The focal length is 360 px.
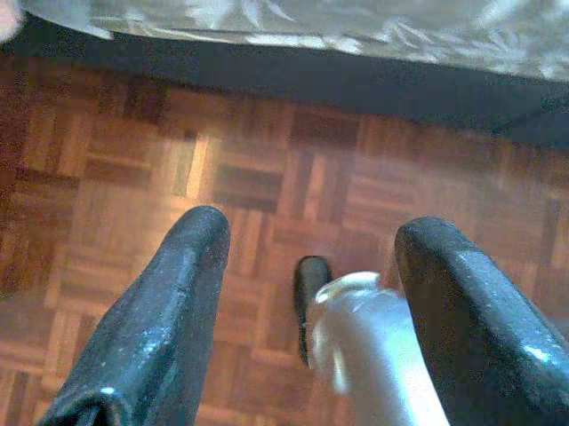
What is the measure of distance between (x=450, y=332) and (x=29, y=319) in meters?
0.87

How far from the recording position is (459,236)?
82 millimetres

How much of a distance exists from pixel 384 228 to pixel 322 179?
0.15 metres

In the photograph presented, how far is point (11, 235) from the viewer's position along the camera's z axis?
72.0 cm

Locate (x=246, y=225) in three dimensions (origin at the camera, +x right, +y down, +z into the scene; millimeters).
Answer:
(-74, 26, 698)

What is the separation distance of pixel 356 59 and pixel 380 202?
31.0cm

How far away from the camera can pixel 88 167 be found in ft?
2.33

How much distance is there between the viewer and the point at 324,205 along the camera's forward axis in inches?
27.44

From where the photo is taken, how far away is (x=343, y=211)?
0.70m

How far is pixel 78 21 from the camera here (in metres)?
0.45

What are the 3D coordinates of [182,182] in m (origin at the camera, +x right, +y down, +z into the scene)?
(-0.200, -0.060, 0.701)

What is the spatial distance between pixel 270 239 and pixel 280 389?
29.2cm

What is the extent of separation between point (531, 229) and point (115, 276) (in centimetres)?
82.9

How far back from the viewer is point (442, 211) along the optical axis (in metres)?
0.69

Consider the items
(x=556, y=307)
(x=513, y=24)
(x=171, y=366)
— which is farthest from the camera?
(x=556, y=307)

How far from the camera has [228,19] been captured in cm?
42.4

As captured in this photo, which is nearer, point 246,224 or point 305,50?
point 305,50

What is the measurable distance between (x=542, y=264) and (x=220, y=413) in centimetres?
70.0

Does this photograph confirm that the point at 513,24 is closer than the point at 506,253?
Yes

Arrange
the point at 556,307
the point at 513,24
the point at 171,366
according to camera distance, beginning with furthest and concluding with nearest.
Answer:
the point at 556,307 > the point at 513,24 > the point at 171,366

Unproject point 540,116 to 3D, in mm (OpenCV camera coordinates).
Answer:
(412, -155, 564)

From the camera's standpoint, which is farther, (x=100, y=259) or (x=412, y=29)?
(x=100, y=259)

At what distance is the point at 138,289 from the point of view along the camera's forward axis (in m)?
0.06
